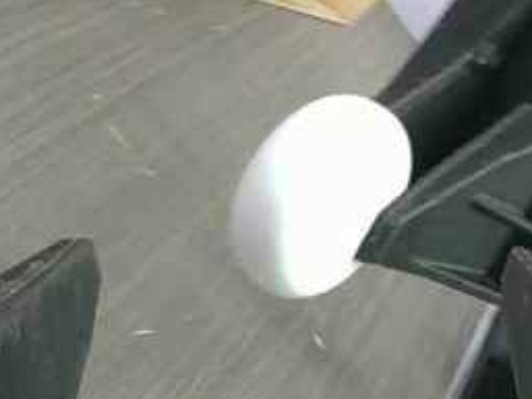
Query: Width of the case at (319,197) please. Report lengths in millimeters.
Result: 31 mm.
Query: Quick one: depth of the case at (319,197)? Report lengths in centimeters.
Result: 17.0 cm.
